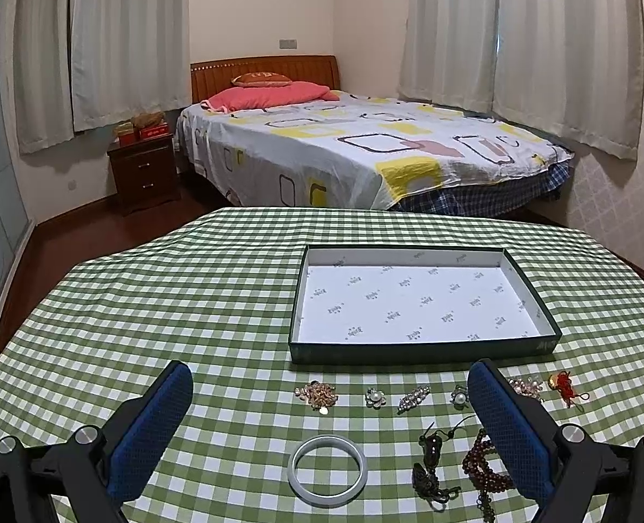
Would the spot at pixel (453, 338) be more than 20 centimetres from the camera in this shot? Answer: yep
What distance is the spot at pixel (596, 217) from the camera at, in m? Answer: 1.387 metres
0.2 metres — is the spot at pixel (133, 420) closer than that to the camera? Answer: yep
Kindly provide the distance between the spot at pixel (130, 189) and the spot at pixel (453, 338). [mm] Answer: 2214 millimetres
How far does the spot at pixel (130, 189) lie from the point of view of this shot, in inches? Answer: 76.5 inches
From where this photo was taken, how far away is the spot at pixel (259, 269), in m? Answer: 0.526 metres
